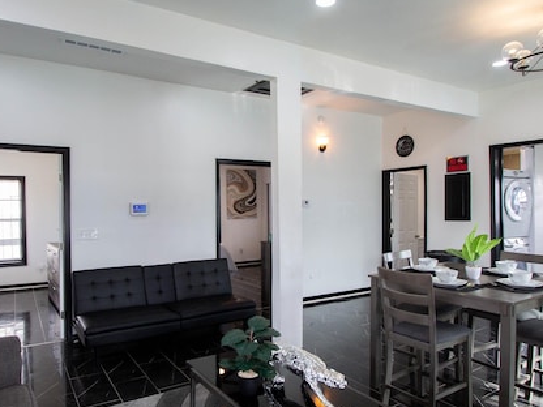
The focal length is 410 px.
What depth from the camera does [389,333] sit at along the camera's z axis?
282 centimetres

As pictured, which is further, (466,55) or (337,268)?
(337,268)

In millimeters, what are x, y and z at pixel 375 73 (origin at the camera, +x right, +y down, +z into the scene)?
(1192, -1496, 4836)

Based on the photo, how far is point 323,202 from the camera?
645 cm

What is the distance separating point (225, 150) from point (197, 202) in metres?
0.80

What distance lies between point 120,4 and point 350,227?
4787 millimetres

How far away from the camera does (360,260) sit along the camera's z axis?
690 centimetres

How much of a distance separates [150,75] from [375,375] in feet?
12.8

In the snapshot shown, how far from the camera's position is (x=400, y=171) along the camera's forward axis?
7082 mm

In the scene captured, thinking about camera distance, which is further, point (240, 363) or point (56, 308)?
point (56, 308)

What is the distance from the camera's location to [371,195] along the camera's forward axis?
705cm

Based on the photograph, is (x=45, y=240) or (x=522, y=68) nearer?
(x=522, y=68)

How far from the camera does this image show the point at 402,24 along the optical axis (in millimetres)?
3793

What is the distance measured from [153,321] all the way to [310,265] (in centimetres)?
294

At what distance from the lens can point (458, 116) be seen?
6.17 m

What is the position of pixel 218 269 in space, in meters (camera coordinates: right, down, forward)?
(-0.66, 0.82, 4.92)

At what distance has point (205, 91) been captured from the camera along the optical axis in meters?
5.27

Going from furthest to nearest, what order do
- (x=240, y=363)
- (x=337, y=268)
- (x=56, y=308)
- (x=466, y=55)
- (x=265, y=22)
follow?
1. (x=337, y=268)
2. (x=56, y=308)
3. (x=466, y=55)
4. (x=265, y=22)
5. (x=240, y=363)

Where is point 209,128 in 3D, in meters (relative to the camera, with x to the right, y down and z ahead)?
(-0.82, -0.97, 5.30)

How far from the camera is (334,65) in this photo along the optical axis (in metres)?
4.47

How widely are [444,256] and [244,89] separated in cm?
348

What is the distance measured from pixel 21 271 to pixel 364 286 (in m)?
6.31

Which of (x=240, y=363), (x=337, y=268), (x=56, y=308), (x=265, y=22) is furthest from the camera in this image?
(x=337, y=268)
